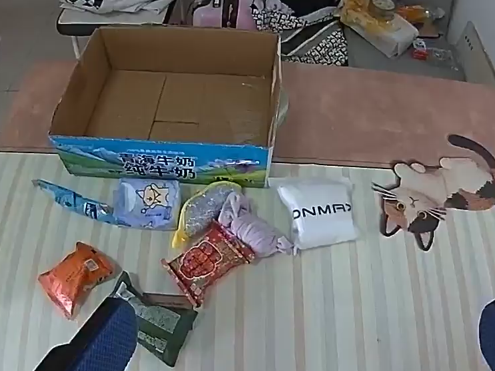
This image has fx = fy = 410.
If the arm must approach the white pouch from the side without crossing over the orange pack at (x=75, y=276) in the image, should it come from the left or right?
Right.

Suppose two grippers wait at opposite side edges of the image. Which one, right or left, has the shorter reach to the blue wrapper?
Left.

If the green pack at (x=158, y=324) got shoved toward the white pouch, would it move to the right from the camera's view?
Yes.

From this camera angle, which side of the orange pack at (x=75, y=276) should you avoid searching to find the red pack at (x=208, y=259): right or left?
Left.

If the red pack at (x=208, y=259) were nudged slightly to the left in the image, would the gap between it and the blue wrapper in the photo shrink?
Yes.

